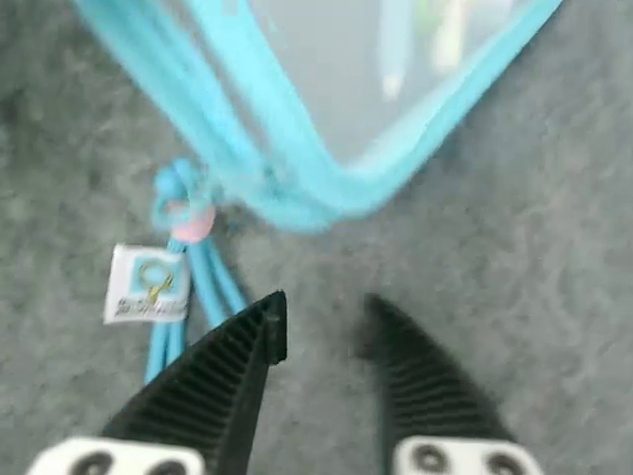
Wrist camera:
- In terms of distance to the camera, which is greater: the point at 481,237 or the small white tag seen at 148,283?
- The point at 481,237 is deeper.
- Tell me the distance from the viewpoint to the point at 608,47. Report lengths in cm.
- It's roughly 22.3 cm from the lens.
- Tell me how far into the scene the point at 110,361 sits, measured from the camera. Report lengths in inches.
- Roughly 6.7 in from the viewpoint.
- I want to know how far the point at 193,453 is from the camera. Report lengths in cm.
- About 7.4 cm from the camera.
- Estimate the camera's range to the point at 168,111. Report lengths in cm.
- Around 16.9 cm.
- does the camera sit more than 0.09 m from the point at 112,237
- yes
